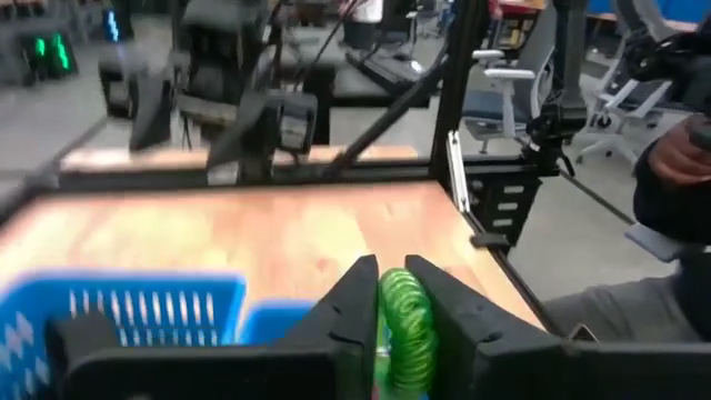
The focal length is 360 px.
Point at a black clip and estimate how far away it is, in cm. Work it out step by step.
Pixel: (490, 240)
Opposite edges: (470, 239), (508, 241)
Span in the image = sqrt((508 - 470)^2 + (241 - 239)^2) = 38 px
Physical span ≈ 5.8 cm
Distance from the camera = focal length * physical span / span in the image = 360 * 5.8 / 38 = 54.9 cm
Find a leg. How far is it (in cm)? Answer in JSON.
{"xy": [628, 311], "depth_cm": 65.6}
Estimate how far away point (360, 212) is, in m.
0.61
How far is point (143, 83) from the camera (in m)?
0.29
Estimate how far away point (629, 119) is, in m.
2.65
